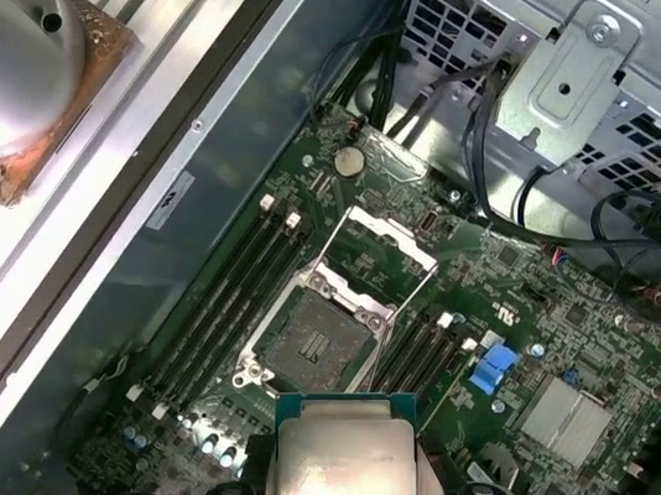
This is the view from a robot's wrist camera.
does the spot at (397, 408) exceed 70 mm in distance from the camera
Yep.
How far does the spot at (480, 0) lie from the point of view of this shot? Answer in millimeters.
Around 262 mm.
Kindly provide the distance between the spot at (477, 477) and the spot at (401, 84). Answer in millimeters.
Around 262 mm.
Between the spot at (333, 99) and the spot at (477, 477), what's closest to the camera?
The spot at (477, 477).
The spot at (480, 0) from the spot at (447, 418), distance? Answer in millimeters.
Around 248 mm.
does the spot at (339, 225) sit further than 170 mm away from the lens
Yep.
Give me the depth of the spot at (447, 418). Answer in millimeters.
Around 317 mm.
Say how far the spot at (339, 225) is from the spot at (333, 99). Answer in millimeters.
Around 93 mm.
